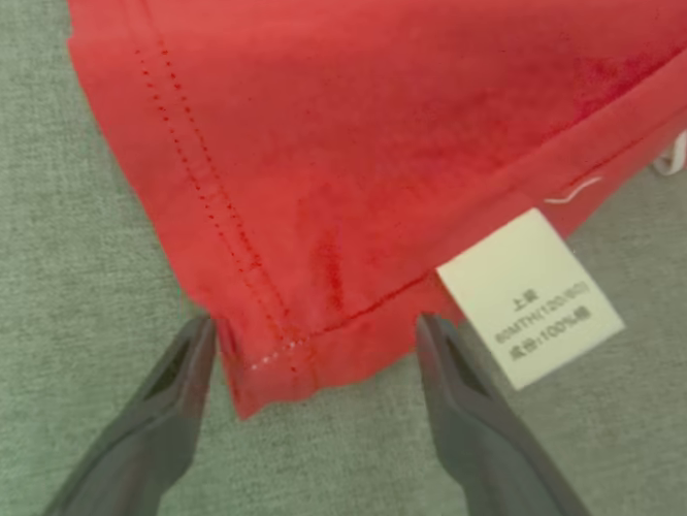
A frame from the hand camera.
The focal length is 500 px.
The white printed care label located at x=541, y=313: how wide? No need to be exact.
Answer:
Approximately 3 centimeters
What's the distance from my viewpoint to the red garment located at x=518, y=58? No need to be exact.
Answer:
Approximately 13 centimeters
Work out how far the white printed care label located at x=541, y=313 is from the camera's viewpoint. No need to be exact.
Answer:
Approximately 11 centimeters
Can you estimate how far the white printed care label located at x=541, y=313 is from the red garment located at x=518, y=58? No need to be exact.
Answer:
Approximately 7 centimeters
